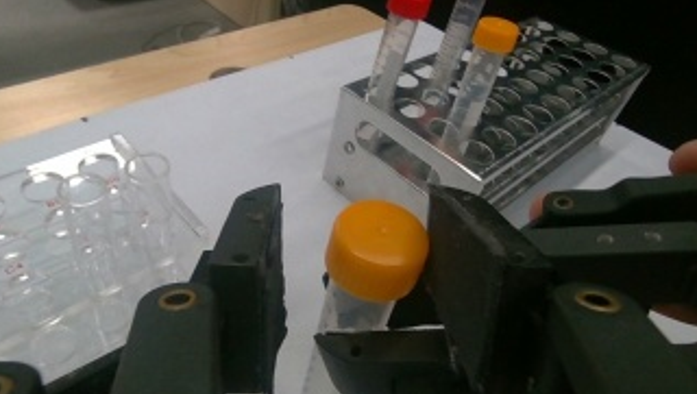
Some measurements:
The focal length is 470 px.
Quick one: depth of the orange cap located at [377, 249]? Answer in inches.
4.0 in

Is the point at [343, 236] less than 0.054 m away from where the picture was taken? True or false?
false

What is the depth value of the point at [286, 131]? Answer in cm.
36.7 cm

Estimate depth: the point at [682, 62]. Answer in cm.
87.0 cm

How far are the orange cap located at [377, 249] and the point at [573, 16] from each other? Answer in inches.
40.6 in

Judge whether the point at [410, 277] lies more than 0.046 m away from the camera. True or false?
true

